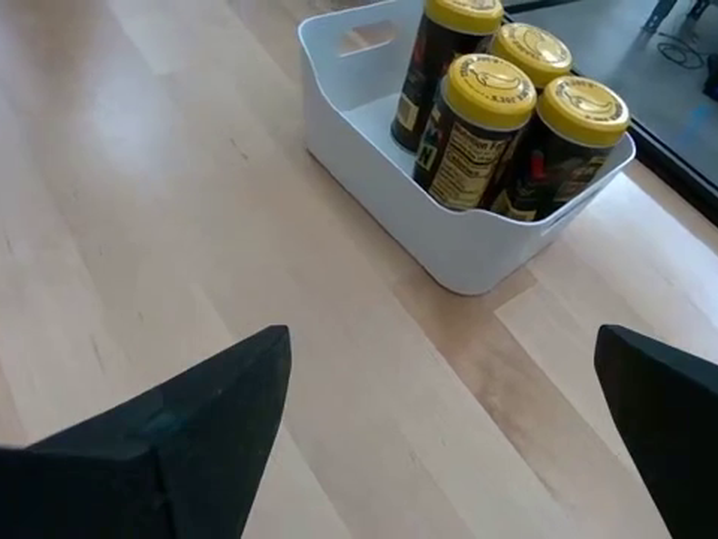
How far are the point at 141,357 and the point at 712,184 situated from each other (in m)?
0.445

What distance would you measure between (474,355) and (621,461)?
0.097 m

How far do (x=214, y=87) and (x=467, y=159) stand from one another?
217 millimetres

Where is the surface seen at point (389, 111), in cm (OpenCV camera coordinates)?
(2.5, -12.7, 38.8)

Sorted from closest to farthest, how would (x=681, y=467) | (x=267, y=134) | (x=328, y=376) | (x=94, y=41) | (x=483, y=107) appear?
1. (x=681, y=467)
2. (x=483, y=107)
3. (x=328, y=376)
4. (x=267, y=134)
5. (x=94, y=41)

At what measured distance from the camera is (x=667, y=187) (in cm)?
40.2

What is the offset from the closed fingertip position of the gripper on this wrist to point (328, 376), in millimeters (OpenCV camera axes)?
(-36, 38, 149)

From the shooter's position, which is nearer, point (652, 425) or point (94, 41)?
point (652, 425)

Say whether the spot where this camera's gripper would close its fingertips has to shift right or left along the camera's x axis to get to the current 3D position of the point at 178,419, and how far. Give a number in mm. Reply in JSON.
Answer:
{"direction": "left", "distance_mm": 44}

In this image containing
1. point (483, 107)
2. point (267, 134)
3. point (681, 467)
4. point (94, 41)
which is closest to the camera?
point (681, 467)

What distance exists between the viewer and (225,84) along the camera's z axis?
0.382 m

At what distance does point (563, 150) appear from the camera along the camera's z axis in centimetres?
25.2

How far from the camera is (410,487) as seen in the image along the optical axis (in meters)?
0.231

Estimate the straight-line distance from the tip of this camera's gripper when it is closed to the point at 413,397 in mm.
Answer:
157

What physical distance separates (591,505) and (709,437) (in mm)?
200

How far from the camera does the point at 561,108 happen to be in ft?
0.798

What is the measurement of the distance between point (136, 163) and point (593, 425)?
0.319 m

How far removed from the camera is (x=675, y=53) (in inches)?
101.49

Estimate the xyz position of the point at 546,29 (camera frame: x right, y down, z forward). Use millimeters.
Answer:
(996, -1273, 2480)

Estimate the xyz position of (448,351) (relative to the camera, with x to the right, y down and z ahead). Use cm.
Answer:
(5.2, 4.7, 27.6)

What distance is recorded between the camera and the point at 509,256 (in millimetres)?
261

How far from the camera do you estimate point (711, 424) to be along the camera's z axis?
7.2 cm

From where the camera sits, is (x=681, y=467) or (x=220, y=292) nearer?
(x=681, y=467)

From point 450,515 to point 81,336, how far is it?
0.654 feet

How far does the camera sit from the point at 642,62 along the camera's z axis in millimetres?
2450

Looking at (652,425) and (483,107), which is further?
(483,107)

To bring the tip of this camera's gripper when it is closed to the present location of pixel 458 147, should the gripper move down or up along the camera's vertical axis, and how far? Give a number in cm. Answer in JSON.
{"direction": "up", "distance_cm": 8.5}
